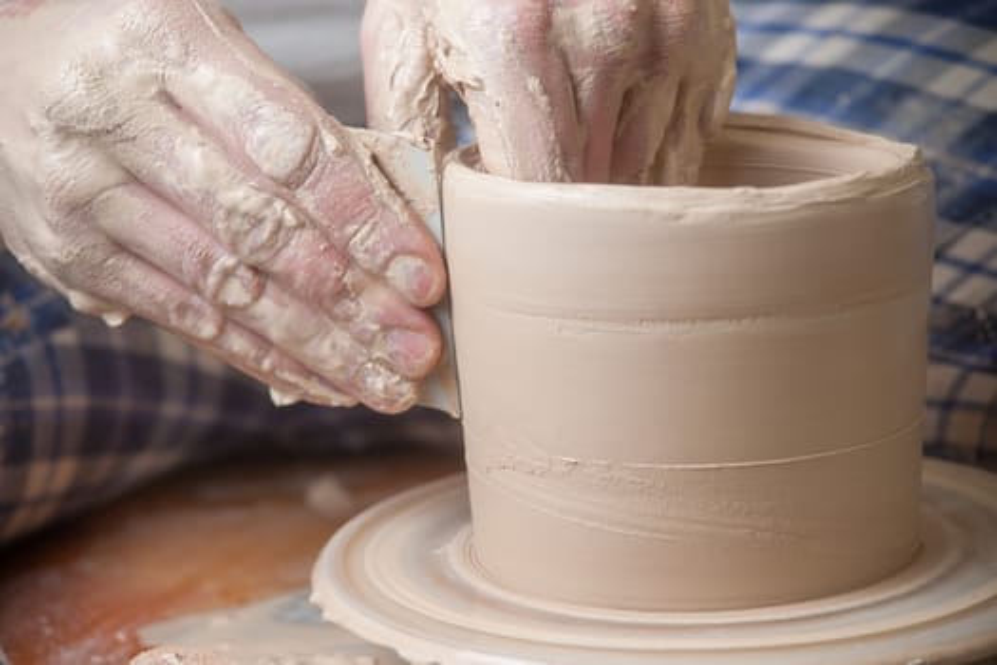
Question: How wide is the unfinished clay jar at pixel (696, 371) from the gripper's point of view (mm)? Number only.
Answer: 157

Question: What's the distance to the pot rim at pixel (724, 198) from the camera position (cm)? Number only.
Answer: 67.0

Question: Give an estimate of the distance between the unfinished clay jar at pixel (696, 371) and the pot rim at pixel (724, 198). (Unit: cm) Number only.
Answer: 5.0

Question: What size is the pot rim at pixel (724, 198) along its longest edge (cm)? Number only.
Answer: 13.6

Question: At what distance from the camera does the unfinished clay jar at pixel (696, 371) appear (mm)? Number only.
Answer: 682

